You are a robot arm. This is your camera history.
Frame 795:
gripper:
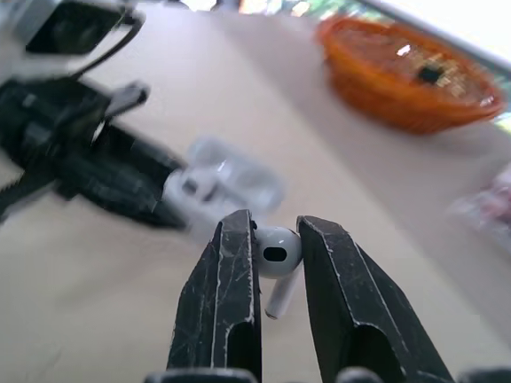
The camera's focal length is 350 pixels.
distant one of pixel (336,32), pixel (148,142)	Pixel (336,32)
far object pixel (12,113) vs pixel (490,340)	Pixel (490,340)
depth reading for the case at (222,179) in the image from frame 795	16 cm
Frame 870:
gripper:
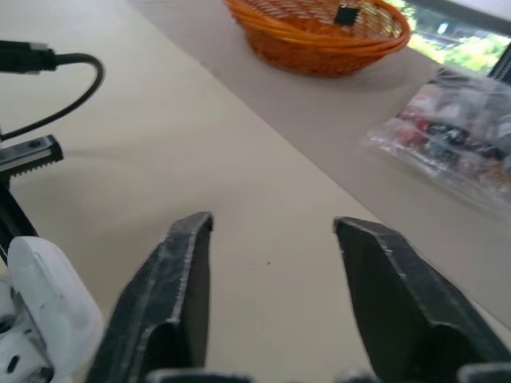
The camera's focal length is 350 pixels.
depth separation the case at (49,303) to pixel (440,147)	24 cm
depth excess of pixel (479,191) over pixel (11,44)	16 cm
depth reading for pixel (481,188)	32 cm
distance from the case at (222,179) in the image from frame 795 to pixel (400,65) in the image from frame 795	50 cm
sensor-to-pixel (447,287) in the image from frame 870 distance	7 cm
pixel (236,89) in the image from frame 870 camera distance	42 cm
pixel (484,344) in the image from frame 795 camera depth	25 cm
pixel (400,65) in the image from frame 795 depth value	55 cm
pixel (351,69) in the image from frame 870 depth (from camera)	45 cm
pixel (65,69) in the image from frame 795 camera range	19 cm
